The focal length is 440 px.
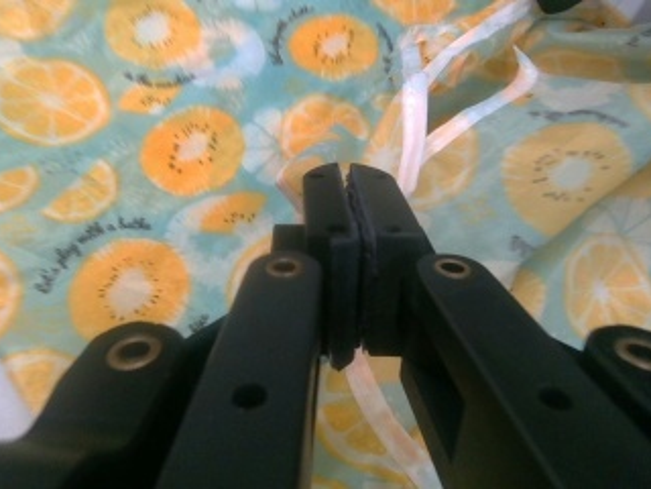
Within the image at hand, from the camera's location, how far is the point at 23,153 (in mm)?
180

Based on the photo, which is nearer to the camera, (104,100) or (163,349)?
(163,349)

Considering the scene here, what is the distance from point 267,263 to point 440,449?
0.04 m

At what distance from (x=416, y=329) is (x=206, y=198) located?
0.12m

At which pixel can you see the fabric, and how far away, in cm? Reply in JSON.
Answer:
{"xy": [188, 153], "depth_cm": 19.2}

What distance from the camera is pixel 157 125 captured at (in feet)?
0.64

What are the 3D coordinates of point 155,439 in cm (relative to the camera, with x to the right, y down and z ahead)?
(-2.1, 2.4, 5.4)

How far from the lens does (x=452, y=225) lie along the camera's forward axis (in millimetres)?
188

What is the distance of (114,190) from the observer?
0.586ft

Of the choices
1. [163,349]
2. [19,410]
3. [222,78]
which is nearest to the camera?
[163,349]

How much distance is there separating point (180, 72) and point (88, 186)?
72mm

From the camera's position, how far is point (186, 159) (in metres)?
0.19

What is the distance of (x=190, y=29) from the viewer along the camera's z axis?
0.22 meters

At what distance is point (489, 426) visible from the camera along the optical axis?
0.06 meters

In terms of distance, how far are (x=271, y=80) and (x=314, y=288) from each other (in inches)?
6.49

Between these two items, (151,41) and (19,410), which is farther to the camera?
(151,41)

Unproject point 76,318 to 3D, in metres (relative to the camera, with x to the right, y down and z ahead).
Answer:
(-0.089, 0.026, 0.154)

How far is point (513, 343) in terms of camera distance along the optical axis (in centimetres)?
6.3
